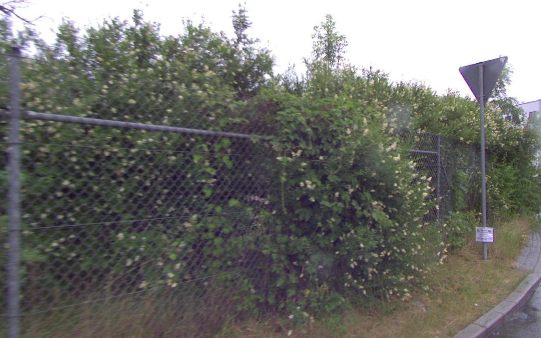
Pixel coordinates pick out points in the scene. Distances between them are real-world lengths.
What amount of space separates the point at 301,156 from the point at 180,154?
1158 millimetres

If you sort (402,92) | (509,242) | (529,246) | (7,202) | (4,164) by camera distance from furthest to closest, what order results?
(529,246), (509,242), (402,92), (4,164), (7,202)

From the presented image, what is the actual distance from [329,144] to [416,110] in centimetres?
352

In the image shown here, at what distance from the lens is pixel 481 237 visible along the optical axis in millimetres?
6551

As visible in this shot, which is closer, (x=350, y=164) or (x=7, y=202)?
(x=7, y=202)

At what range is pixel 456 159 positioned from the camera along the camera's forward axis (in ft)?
24.6

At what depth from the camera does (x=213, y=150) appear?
357cm

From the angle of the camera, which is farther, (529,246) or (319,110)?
(529,246)

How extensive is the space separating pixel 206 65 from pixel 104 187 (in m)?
1.52

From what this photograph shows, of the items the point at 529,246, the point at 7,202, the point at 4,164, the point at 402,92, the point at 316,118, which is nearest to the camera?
the point at 7,202

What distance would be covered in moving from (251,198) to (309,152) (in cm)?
97

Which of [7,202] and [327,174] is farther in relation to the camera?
[327,174]

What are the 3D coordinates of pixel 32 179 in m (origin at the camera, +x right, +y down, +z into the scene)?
(-1.75, 0.07, 3.03)

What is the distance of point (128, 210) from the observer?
3.83 meters

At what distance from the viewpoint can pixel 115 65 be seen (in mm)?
3691

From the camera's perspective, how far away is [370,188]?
4.21m

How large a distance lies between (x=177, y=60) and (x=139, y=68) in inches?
14.5

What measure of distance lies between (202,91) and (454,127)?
508 centimetres

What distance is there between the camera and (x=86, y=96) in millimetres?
3316

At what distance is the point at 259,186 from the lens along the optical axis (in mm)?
4164

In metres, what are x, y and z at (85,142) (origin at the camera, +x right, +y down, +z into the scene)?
(-1.50, -0.20, 3.32)

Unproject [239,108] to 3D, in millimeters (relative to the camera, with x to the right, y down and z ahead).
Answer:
(-299, -556, 3880)

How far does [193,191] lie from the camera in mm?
4185
